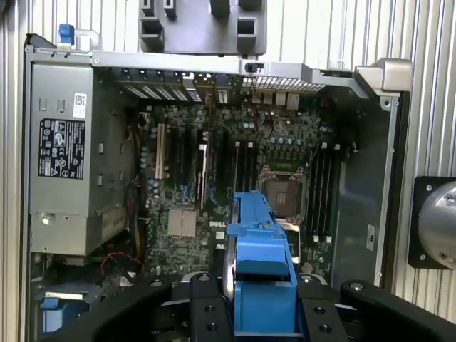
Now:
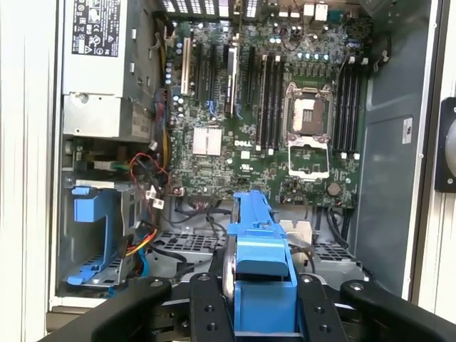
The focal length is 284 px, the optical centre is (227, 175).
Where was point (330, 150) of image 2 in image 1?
[304, 230]
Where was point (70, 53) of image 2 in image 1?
[37, 175]
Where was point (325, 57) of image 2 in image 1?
[299, 141]
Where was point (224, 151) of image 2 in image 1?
[199, 231]
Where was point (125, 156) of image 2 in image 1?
hidden
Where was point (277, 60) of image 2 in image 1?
[250, 147]
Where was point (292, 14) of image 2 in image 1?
[265, 101]
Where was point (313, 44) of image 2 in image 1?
[287, 127]
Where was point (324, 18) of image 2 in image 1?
[296, 108]
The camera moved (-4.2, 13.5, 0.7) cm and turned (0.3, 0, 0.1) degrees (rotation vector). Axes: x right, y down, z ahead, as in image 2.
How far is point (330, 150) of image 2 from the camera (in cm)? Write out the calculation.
Same point in image 1: (304, 230)
Lens distortion: small
Without the rotation = (304, 230) rotated by (-0.3, 0, -0.1) degrees = (304, 231)
Disparity in y = 231 - 150 = 81 px
Pixels from centre = 231 - 175 = 56 px
Depth = (focal length × move down - pixels from centre × move ahead) / disparity = (284 × 13.5 - 56 × 0.7) / 81 = (3834 - 39.2) / 81 = 3794.8 / 81 = 46.8 cm
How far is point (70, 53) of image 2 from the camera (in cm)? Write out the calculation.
Same point in image 1: (37, 175)
Lens distortion: small
Without the rotation = (37, 175) rotated by (-0.3, 0, -0.1) degrees = (37, 177)
Disparity in y = 177 - 53 = 124 px
Pixels from centre = 177 - 175 = 2 px
Depth = (focal length × move down - pixels from centre × move ahead) / disparity = (284 × 13.5 - 2 × 0.7) / 124 = (3834 - 1.4) / 124 = 3832.6 / 124 = 30.9 cm
